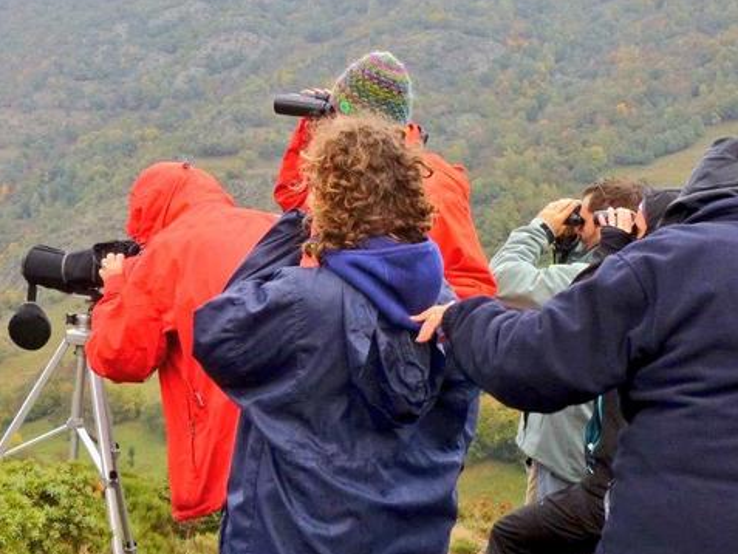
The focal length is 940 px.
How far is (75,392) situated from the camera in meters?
3.31

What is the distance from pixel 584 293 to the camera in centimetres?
169

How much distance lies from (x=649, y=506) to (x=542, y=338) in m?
0.34

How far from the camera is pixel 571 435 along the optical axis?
125 inches

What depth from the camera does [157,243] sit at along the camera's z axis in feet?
8.32

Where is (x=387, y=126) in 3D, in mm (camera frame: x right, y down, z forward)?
(42, -339, 2112)

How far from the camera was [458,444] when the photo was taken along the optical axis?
2.25 metres

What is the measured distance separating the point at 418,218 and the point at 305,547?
29.3 inches

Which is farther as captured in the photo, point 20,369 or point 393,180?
point 20,369

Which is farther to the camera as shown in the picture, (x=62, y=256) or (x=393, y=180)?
(x=62, y=256)

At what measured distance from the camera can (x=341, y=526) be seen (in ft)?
6.57

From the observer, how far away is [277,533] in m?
2.02

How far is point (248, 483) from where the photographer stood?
2.06 metres

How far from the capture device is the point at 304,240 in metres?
2.15

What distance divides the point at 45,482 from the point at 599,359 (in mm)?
2287

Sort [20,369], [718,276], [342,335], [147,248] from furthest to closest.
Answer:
[20,369]
[147,248]
[342,335]
[718,276]

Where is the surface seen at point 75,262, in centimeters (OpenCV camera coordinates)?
(-93, -5, 299)

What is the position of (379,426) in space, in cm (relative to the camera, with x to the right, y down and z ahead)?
(2, 32, 204)

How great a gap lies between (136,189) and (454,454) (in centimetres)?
130

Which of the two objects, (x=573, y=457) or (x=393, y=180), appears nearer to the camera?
(x=393, y=180)

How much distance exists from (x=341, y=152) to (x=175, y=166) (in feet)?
3.30

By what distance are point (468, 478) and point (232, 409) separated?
3584 centimetres

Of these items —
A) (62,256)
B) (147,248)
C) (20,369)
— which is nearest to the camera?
(147,248)
